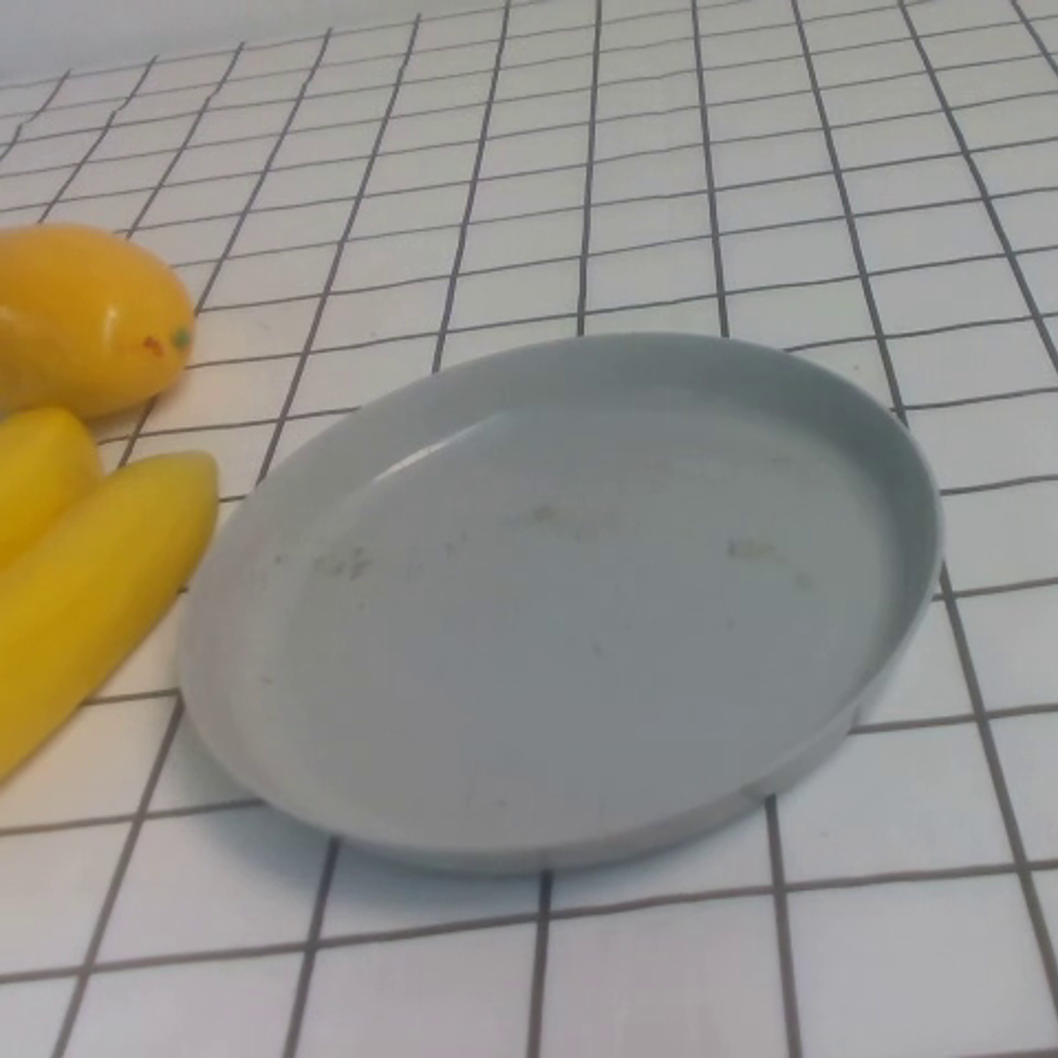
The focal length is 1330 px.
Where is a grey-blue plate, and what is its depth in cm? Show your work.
Pixel: (554, 598)
Edge pixels: (181, 657), (941, 552)
Size in pixels = √((941 − 181)² + (657 − 552)²) = 767 px
Real size ≈ 18.9 cm
Distance from the camera = focal length × real size / size in pixels = 1330 × 18.9 / 767 = 32.8 cm
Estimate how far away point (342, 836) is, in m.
0.289
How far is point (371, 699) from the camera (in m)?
0.334
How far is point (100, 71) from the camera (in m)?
0.743
